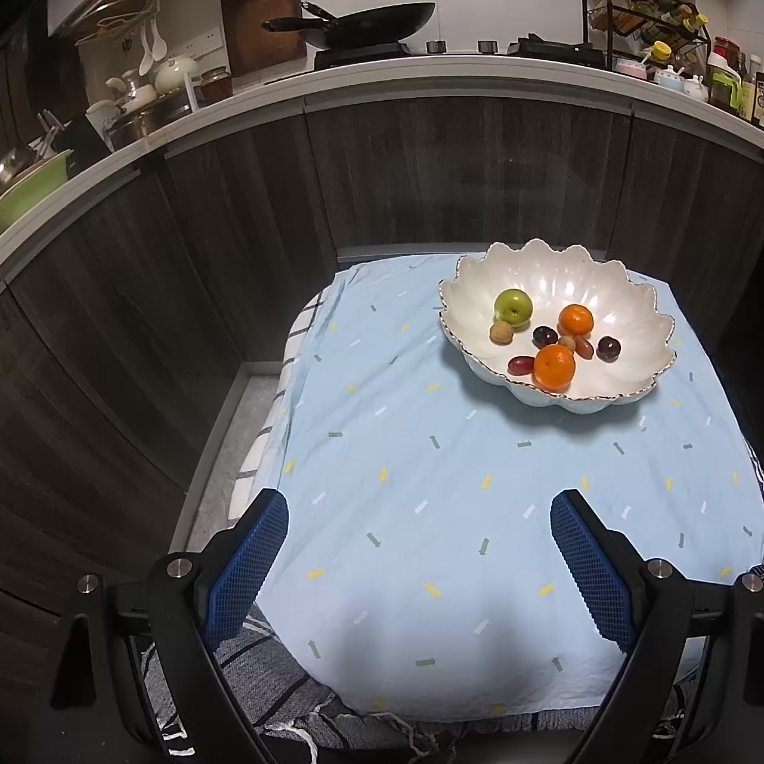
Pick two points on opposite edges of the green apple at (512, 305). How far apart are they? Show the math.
True span ≈ 4.7 cm
Endpoints: (496, 298), (531, 315)
Span in the image = √((531 − 496)² + (315 − 298)²) = 39 px
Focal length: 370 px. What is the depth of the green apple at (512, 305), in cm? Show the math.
Distance = focal length × true span / span in the image = 370 × 4.7 / 39 = 44.6 cm
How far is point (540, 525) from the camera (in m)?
0.30
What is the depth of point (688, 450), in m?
0.32
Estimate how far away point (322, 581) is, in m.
0.28
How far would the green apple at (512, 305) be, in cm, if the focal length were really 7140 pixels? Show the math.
Distance = focal length × true span / span in the image = 7140 × 4.7 / 39 = 860.5 cm
